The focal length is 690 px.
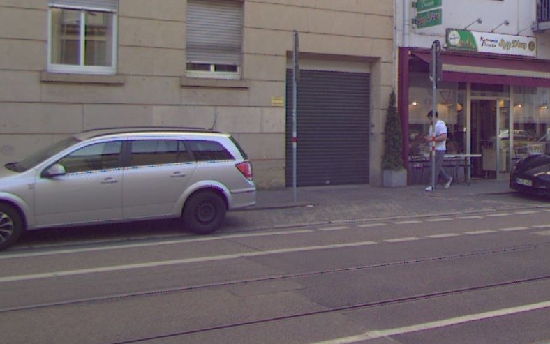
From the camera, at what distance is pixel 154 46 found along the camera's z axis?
14267 millimetres

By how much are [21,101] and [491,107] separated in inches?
444

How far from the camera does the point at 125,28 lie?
14.1 metres

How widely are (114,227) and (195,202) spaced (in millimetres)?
1185

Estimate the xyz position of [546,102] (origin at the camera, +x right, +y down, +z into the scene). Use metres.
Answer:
(7.99, -1.92, 19.24)

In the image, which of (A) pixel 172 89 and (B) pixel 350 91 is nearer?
(A) pixel 172 89

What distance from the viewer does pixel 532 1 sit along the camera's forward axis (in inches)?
700

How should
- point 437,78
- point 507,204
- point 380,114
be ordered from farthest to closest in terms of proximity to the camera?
point 437,78
point 380,114
point 507,204

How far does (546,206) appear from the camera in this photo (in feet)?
40.9

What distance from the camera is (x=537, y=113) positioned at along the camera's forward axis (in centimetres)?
1909

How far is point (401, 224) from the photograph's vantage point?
34.1ft

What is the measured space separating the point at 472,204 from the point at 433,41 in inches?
147

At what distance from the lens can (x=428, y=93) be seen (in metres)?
17.7

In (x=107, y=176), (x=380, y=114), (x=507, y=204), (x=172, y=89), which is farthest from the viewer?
(x=380, y=114)

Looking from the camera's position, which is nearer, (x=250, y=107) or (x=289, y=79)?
(x=289, y=79)

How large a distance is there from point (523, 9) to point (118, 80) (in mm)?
10624

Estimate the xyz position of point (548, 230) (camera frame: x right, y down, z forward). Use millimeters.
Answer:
(3705, 805, 8966)

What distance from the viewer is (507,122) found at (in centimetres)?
1822

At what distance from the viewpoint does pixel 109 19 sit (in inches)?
560

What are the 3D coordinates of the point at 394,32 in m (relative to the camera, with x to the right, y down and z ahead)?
(2.85, -3.23, 16.25)

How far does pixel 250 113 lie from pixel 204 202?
4485 mm

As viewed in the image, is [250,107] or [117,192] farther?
[250,107]

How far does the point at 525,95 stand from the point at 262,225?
441 inches
